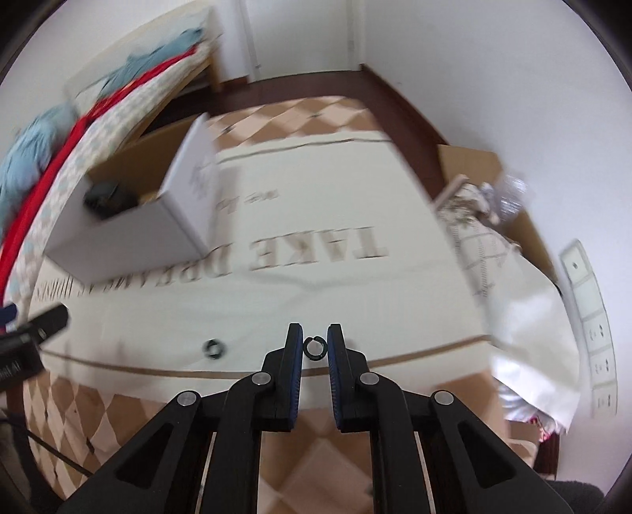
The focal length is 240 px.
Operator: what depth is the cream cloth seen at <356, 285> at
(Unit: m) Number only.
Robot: 0.165
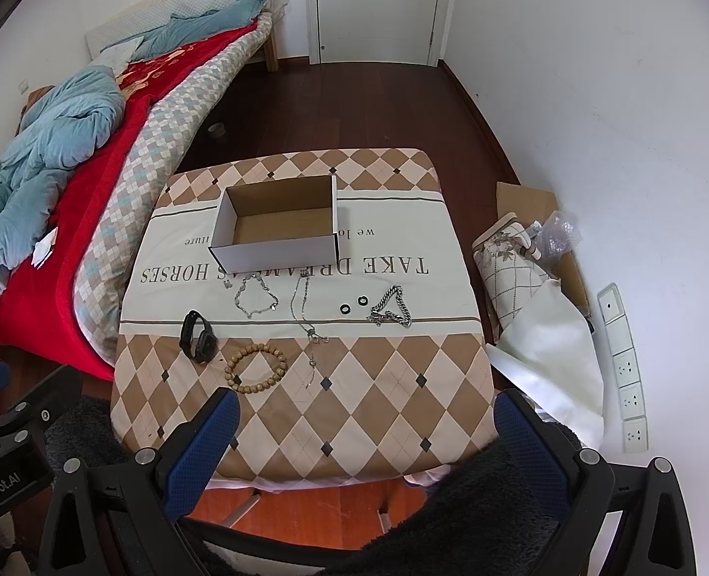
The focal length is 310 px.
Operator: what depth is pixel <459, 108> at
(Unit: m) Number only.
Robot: 1.513
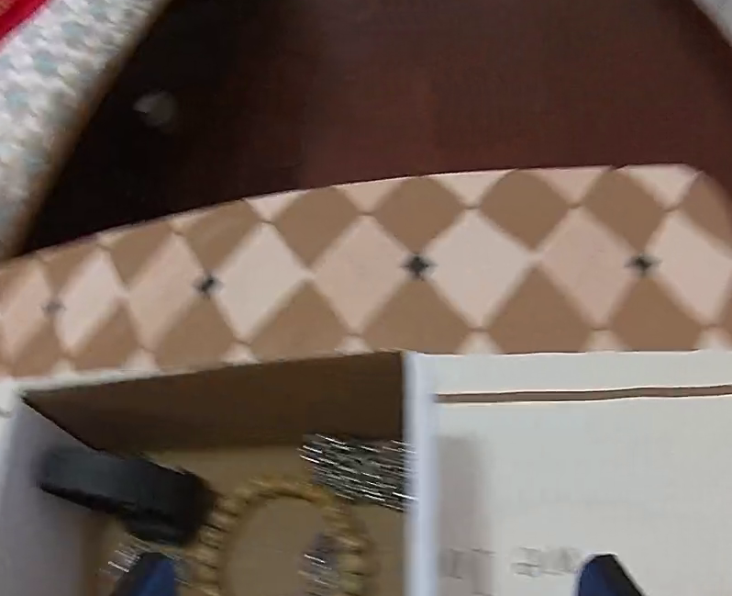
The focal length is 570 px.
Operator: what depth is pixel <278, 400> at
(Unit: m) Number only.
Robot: 0.220
